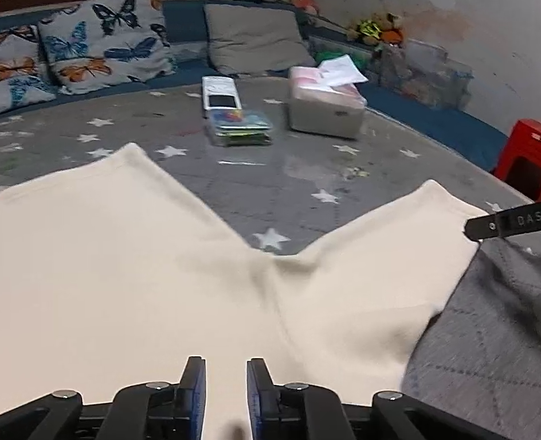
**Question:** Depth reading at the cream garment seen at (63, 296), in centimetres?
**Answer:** Approximately 22.5 centimeters

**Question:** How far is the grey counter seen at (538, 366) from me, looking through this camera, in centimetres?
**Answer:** Approximately 23.1 centimeters

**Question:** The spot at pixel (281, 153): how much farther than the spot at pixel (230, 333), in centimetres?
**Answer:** Approximately 22.5 centimeters

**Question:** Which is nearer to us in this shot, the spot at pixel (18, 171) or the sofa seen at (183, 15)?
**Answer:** The spot at pixel (18, 171)

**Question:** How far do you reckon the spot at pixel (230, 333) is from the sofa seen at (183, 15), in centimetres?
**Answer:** Approximately 216.5 centimeters

